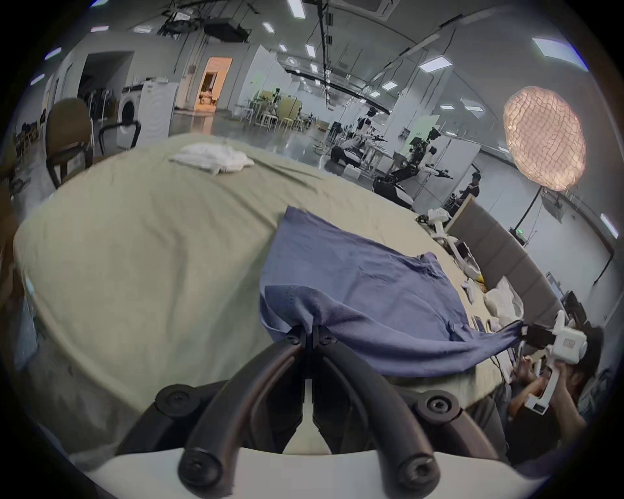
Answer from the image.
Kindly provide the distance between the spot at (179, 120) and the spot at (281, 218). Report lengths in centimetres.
517.2 centimetres
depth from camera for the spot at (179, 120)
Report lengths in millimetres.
Roughly 3001 millimetres.
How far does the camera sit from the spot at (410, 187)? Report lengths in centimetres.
I'd say 359.3 centimetres.
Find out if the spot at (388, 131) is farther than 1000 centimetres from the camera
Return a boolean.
False
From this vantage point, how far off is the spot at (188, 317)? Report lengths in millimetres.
About 199 millimetres.
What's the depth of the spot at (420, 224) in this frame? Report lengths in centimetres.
It's about 103.3 centimetres away.
